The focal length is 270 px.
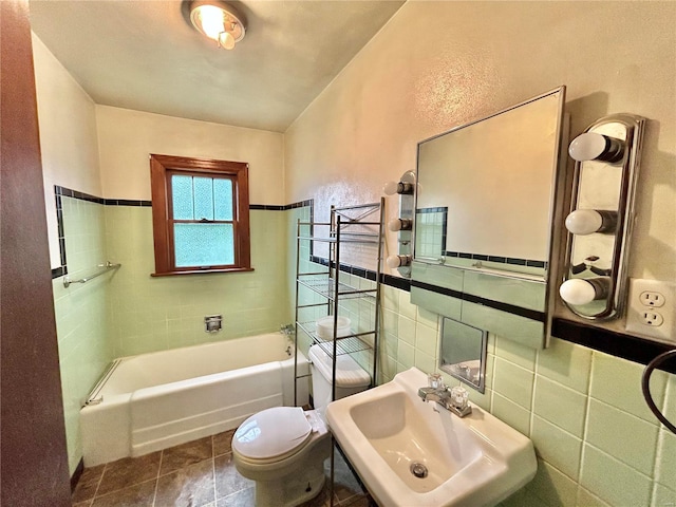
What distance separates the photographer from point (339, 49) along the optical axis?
1.49m

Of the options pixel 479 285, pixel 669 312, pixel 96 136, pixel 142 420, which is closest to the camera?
pixel 669 312

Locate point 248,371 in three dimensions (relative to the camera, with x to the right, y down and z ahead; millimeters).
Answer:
(-691, 911, 2113)

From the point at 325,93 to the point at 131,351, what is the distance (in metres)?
2.69

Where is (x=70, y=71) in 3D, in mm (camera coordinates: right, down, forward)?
(-1691, -1151, 1725)

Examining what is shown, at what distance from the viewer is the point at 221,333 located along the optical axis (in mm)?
2732

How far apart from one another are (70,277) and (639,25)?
2.60m

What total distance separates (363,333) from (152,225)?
2.10m

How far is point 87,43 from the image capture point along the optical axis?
1.46 meters

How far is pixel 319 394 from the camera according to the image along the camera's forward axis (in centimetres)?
173

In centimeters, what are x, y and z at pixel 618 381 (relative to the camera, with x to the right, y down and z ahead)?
(66, 30, 64)

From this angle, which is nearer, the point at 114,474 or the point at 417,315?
the point at 417,315

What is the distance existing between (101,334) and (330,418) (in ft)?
7.09

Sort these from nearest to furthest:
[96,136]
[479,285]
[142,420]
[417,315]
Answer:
[479,285] → [417,315] → [142,420] → [96,136]

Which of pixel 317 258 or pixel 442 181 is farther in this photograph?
pixel 317 258

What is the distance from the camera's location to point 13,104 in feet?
1.50

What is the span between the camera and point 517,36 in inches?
32.3

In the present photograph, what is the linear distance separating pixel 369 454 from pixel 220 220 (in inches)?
94.7

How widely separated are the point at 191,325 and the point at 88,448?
3.46 feet

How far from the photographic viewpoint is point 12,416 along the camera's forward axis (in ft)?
1.40

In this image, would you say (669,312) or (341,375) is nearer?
(669,312)

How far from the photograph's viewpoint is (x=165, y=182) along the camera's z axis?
2.42 m

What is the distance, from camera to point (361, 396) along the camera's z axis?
3.59ft
